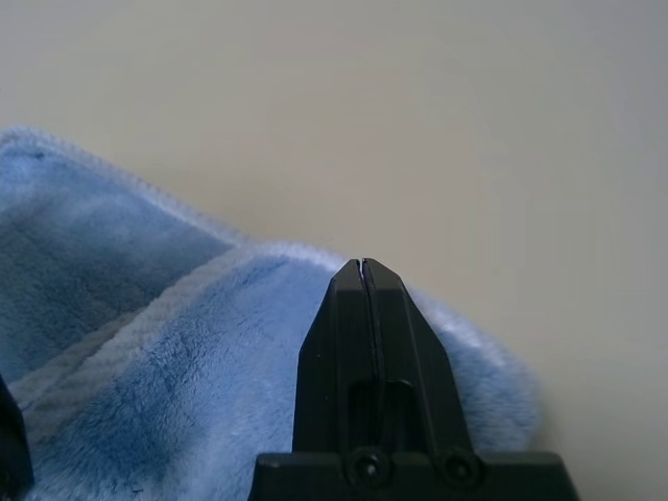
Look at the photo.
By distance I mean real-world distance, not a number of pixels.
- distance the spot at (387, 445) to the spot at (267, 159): 17 cm
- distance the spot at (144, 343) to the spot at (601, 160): 22 cm
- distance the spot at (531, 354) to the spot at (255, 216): 14 cm
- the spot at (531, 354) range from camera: 16 cm
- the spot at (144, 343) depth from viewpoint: 13 cm
